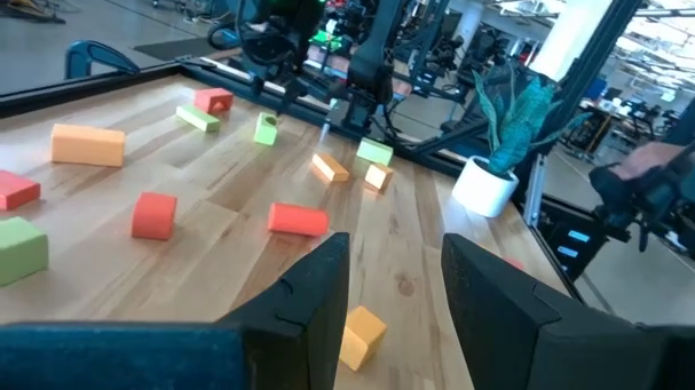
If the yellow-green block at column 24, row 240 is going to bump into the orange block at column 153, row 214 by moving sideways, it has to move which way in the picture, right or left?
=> Right.
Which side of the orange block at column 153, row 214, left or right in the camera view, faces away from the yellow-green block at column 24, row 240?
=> Right.
